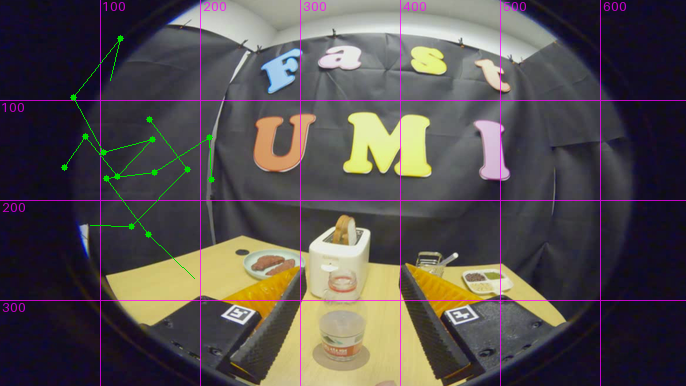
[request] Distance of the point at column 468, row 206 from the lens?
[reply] Seen from the camera, the point at column 468, row 206 lies at a depth of 0.634 m.
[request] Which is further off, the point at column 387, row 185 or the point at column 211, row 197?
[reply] Between the point at column 387, row 185 and the point at column 211, row 197, the object deeper in the scene is the point at column 211, row 197.
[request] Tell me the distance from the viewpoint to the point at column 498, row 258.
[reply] The z-distance from the camera to the point at column 498, row 258 is 0.587 m.
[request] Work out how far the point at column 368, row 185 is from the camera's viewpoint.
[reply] The distance between the lens and the point at column 368, row 185 is 0.737 m.
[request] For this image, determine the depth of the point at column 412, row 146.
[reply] From the viewpoint of this photo, the point at column 412, row 146 is 0.705 m away.
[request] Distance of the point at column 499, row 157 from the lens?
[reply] The distance between the camera and the point at column 499, row 157 comes out to 0.597 m.
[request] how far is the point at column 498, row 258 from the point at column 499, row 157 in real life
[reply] The point at column 499, row 157 and the point at column 498, row 258 are 0.508 m apart.
